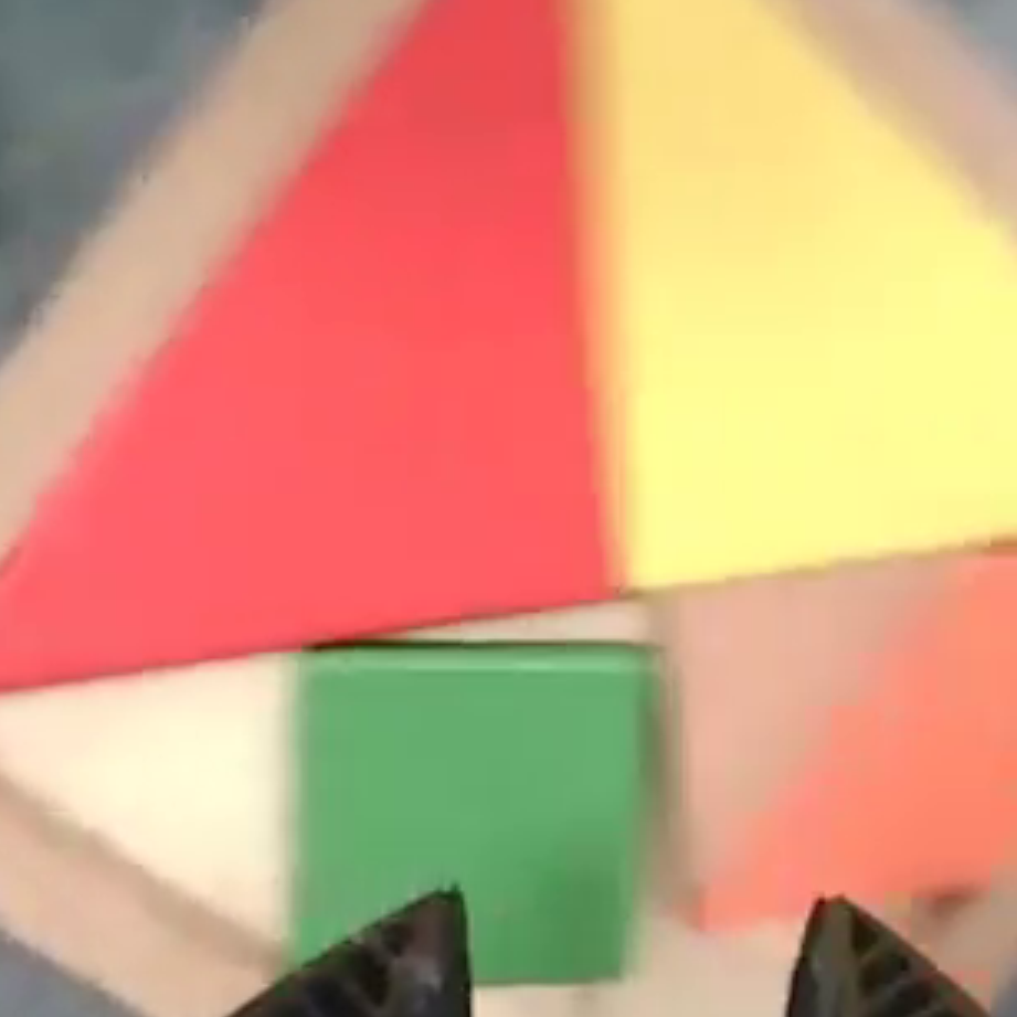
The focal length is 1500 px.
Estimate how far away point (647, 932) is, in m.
0.165
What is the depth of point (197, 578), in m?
0.143
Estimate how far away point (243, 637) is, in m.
0.145
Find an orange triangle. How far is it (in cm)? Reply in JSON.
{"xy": [965, 723], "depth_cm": 16.1}
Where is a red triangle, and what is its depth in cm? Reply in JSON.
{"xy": [339, 445], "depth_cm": 14.3}
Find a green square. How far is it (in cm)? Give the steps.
Position in the image: (475, 809)
Edge pixels: (288, 810), (652, 816)
Apparent size = √((652 - 288)² + (816 - 810)²) = 364 px
Physical size ≈ 3.7 cm
Depth = focal length × physical size / apparent size = 1500 × 3.7 / 364 = 15.2 cm
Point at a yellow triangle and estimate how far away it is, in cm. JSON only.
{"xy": [866, 346], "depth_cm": 15.0}
